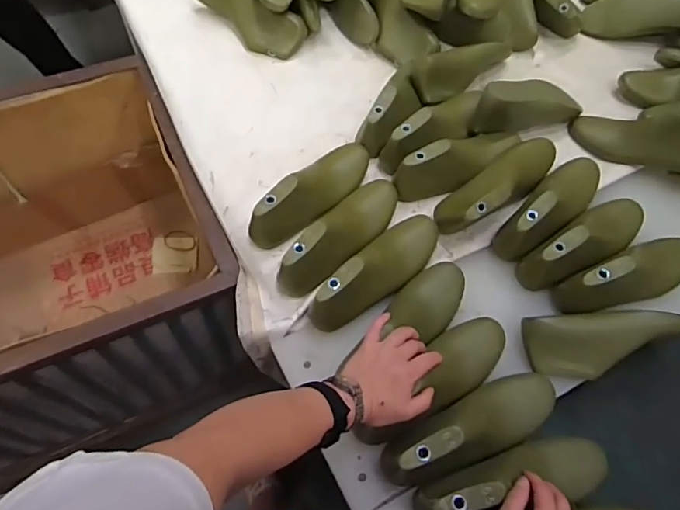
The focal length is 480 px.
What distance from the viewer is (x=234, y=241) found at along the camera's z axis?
0.75 metres

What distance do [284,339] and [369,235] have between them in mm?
194

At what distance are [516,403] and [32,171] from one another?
41.09 inches

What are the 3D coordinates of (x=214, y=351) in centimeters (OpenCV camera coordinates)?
(-25.3, 19.4, 97.1)

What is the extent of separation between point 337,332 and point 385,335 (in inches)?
4.14

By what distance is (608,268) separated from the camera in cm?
65.1

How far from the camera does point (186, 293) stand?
28.24 inches

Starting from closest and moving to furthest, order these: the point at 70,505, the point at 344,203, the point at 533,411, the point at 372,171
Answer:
1. the point at 70,505
2. the point at 533,411
3. the point at 344,203
4. the point at 372,171

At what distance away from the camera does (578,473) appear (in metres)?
0.56

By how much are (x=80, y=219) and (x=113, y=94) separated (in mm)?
379

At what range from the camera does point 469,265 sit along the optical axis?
717 mm

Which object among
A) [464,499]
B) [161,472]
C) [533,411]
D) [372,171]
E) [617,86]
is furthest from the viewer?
[617,86]

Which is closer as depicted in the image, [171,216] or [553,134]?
[553,134]

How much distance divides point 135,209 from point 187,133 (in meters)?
0.48

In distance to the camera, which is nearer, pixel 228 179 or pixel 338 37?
pixel 228 179

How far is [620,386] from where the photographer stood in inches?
26.72

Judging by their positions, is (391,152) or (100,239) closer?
(391,152)

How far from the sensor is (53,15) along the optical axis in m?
2.02

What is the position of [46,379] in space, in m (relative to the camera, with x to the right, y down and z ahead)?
(-0.455, 0.192, 0.743)

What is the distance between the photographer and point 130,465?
26.5 cm

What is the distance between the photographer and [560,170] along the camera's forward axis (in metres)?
0.79

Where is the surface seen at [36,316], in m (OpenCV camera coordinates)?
(-0.720, 0.146, 1.140)

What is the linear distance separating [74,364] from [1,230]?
1.963 ft
